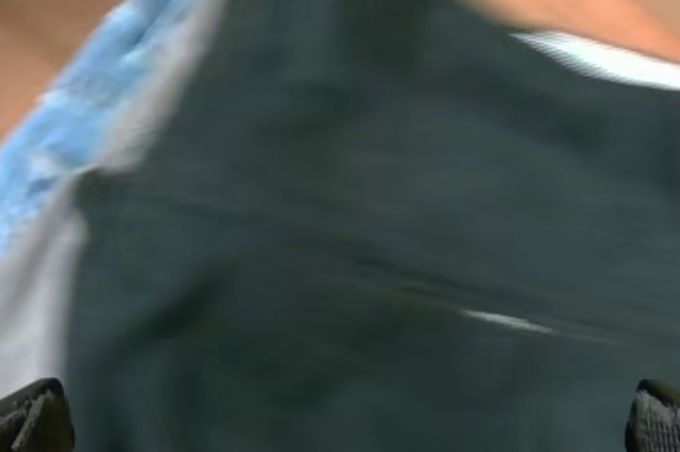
In the left-right direction, the black garment seen at (x=402, y=188) is displaced from the claw by three centimetres to the right.
The camera sees the black garment seen at (x=402, y=188) at a depth of thirty-two centimetres.
